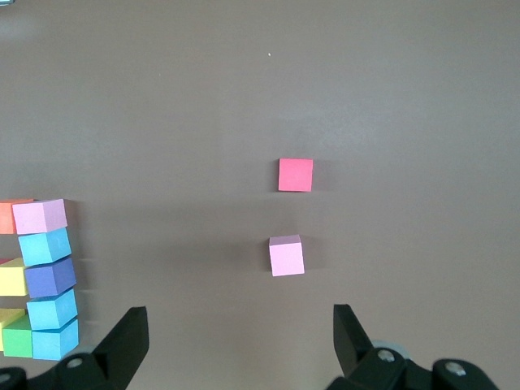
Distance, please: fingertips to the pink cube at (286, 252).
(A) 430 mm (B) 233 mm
(A) 430 mm
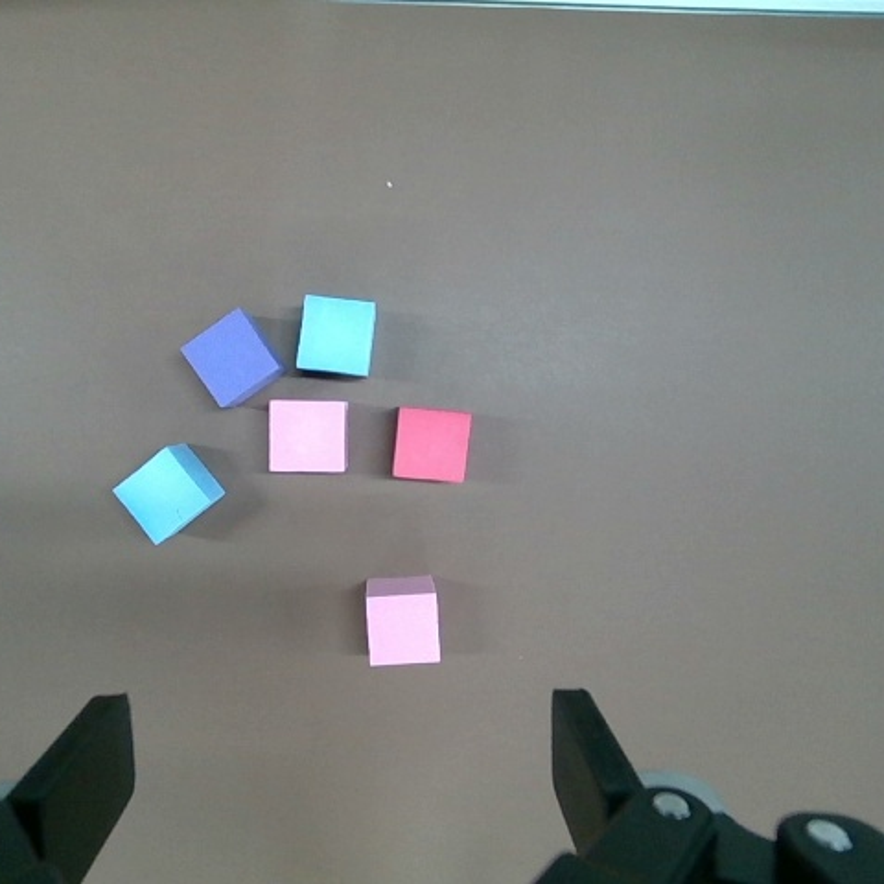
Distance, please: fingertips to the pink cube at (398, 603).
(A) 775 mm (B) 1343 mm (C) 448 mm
(C) 448 mm
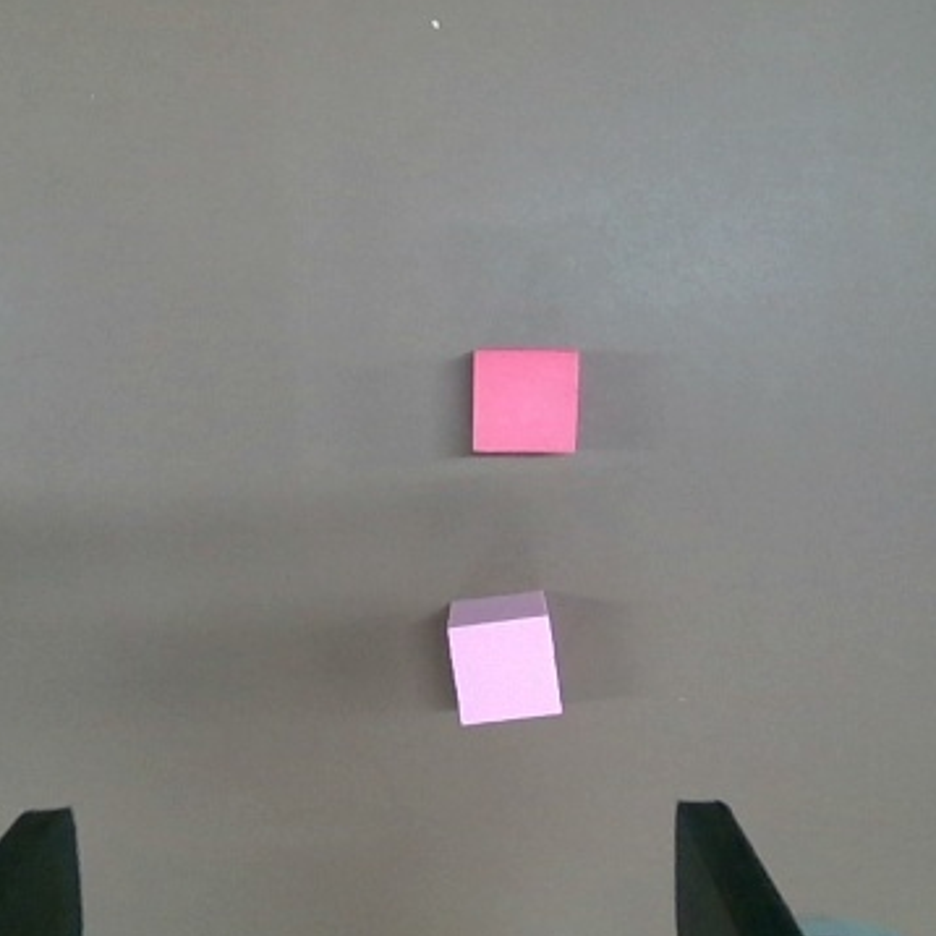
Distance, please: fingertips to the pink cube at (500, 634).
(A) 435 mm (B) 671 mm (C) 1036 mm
(A) 435 mm
